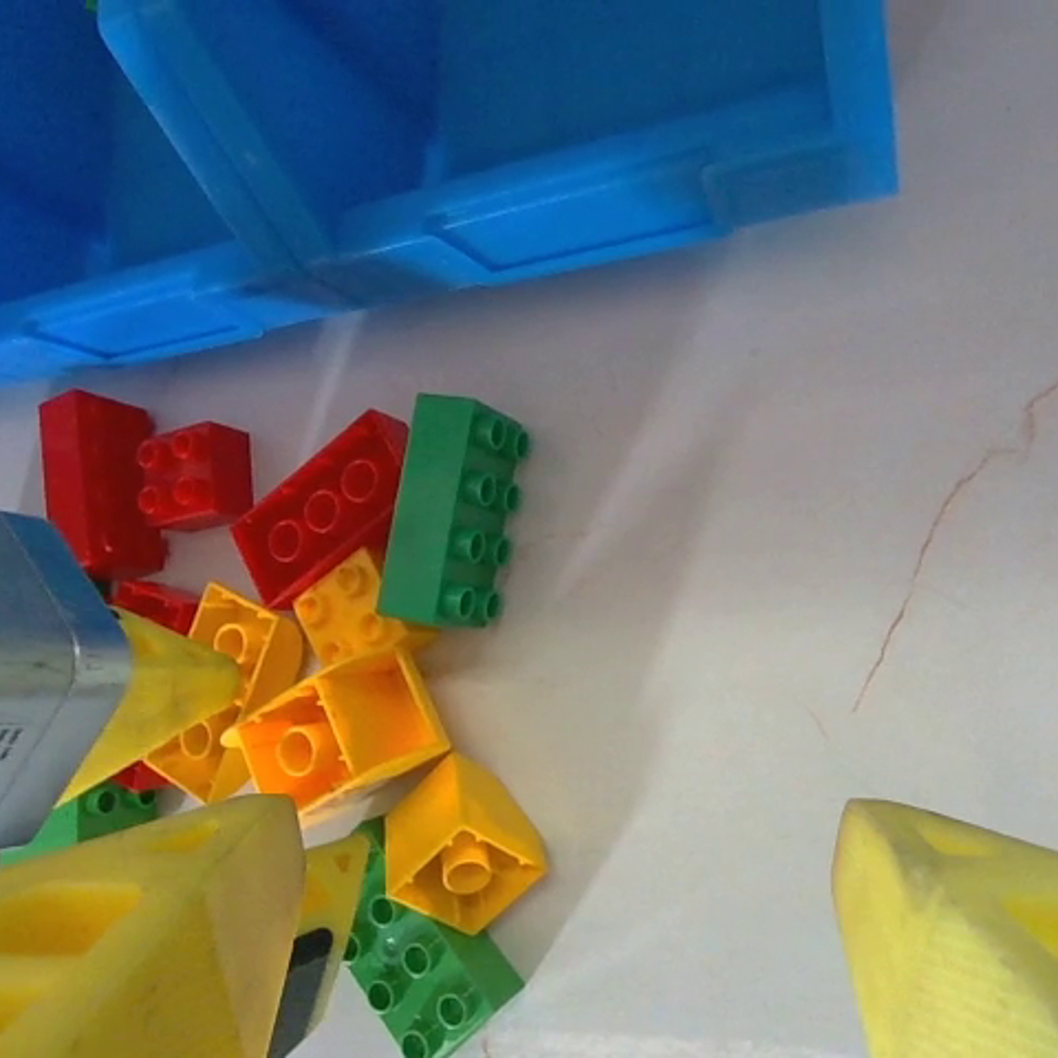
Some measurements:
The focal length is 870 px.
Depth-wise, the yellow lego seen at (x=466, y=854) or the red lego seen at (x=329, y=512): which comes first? the yellow lego
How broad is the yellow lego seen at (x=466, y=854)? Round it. around 4 centimeters
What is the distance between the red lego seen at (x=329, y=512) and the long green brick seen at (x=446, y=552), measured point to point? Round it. around 5 centimeters
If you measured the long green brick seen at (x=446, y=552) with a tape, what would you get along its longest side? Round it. around 6 centimeters
